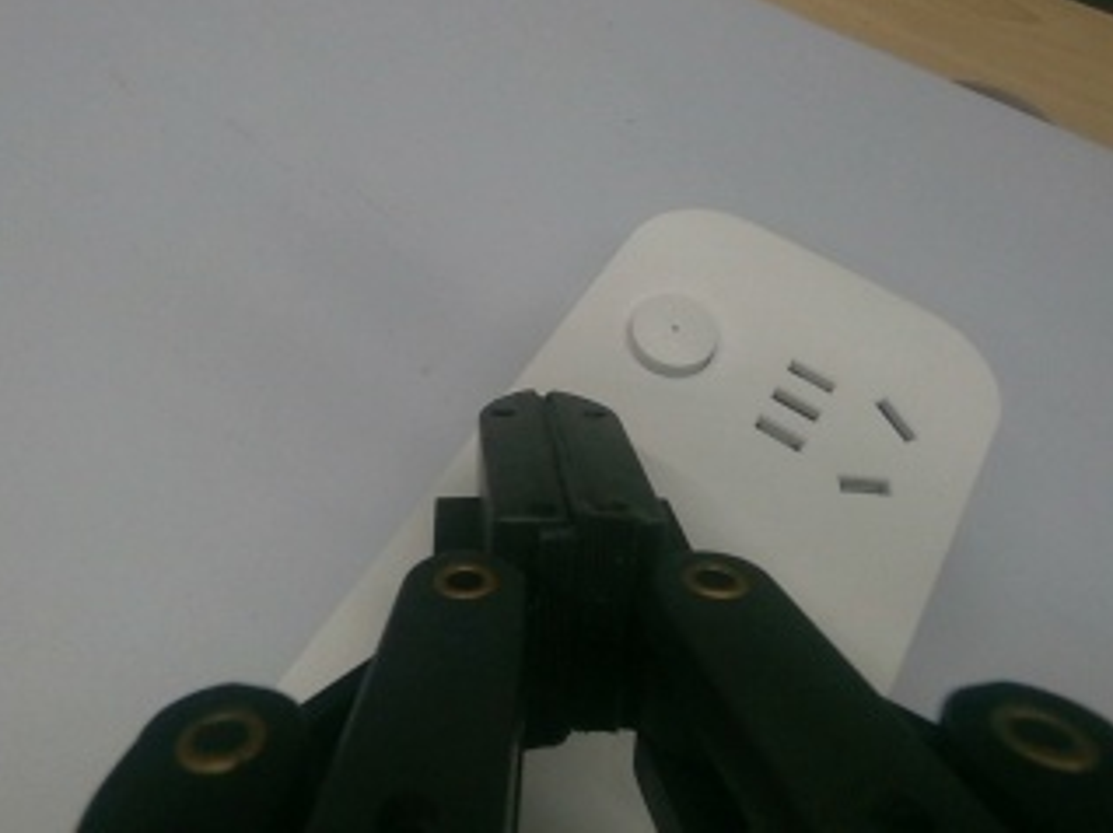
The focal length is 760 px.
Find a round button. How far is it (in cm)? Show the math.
Location: (673, 327)
Edges: (630, 321), (713, 349)
Size in pixels = sqrt((713 - 630)**2 + (349 - 321)**2) = 88 px
Physical size ~ 1.4 cm
Depth = focal length * physical size / size in pixels = 760 * 1.4 / 88 = 12.1 cm
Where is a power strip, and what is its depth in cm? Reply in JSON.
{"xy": [799, 397], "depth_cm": 12.1}
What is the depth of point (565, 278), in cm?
17.1
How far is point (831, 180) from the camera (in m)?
0.187
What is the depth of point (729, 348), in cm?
12.5
